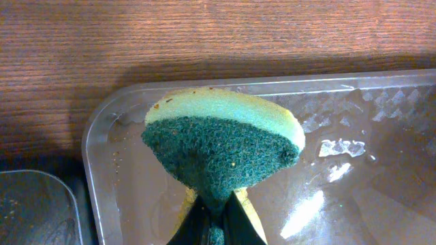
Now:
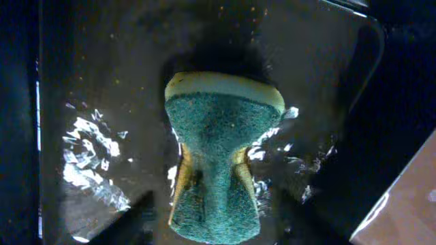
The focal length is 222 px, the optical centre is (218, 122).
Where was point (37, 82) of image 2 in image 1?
out of view
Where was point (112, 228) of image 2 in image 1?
on the gripper
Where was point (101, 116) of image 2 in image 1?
out of view
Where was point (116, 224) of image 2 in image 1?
on the gripper
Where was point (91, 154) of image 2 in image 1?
out of view
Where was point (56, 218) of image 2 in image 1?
out of view
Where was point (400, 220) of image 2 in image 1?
out of view
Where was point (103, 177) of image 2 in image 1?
out of view
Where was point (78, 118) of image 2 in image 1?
out of view
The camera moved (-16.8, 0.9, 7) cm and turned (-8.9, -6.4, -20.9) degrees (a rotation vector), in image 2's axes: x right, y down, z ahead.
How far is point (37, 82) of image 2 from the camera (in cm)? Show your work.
Same point in image 1: out of view, so can't triangulate
Depth by eye ≈ 11.9 cm
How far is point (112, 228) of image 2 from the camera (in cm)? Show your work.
Same point in image 1: it moves with the camera, so can't triangulate
Depth by eye ≈ 6.3 cm
